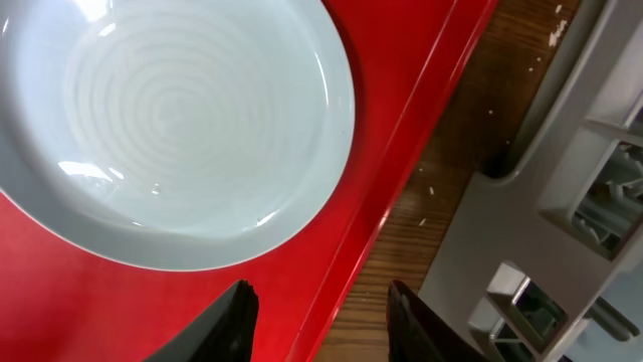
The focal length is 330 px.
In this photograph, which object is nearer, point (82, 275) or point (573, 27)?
point (573, 27)

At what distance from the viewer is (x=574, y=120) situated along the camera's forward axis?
16.4cm

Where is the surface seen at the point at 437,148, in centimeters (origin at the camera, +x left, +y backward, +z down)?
(-7.6, -21.5, -2.2)

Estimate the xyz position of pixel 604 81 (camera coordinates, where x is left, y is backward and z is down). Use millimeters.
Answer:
(-133, -153, -47)

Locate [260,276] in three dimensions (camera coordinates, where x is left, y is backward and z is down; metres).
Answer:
(0.045, -0.236, 0.068)

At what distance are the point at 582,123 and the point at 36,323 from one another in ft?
1.18

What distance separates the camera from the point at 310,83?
0.18m

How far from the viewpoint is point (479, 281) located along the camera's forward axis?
0.21m

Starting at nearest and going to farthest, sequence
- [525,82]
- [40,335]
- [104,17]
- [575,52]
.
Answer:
[104,17]
[575,52]
[525,82]
[40,335]

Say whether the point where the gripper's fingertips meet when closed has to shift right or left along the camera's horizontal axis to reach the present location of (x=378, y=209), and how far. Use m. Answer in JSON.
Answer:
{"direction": "right", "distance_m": 0.037}

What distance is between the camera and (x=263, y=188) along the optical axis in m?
0.20

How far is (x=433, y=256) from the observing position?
0.26 meters

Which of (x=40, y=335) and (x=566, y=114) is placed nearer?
(x=566, y=114)

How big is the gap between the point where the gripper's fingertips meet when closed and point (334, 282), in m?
0.15

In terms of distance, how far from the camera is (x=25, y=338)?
23.0 cm

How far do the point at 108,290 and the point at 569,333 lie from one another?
0.902 ft

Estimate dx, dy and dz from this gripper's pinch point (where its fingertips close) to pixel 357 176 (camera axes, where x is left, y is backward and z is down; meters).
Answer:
(-0.023, -0.117, -0.037)

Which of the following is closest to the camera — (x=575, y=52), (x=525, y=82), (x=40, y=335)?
(x=575, y=52)

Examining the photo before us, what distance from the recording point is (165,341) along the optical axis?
0.824ft

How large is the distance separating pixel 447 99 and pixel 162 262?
0.652 feet

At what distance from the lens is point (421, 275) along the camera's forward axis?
0.27 metres

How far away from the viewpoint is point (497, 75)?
199mm

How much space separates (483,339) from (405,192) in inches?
4.21

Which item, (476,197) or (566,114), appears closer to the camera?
(566,114)

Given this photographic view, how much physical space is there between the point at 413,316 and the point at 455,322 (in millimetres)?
188

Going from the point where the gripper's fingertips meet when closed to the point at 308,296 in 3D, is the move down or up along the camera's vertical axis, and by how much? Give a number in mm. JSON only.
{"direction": "down", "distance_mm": 55}

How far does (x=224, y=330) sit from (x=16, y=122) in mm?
181
